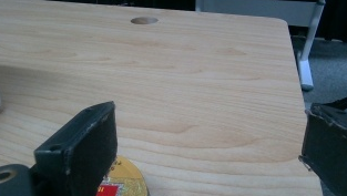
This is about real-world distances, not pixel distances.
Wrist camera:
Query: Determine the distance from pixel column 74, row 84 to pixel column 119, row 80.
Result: 4.6 centimetres
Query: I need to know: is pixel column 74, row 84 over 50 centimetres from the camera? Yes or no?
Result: no
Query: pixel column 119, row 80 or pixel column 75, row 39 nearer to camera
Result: pixel column 119, row 80
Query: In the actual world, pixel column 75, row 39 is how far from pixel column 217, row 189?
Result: 31.8 centimetres
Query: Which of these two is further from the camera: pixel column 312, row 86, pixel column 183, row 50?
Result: pixel column 312, row 86
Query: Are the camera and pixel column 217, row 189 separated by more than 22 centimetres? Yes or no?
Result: no
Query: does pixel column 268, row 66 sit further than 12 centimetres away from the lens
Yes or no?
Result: yes
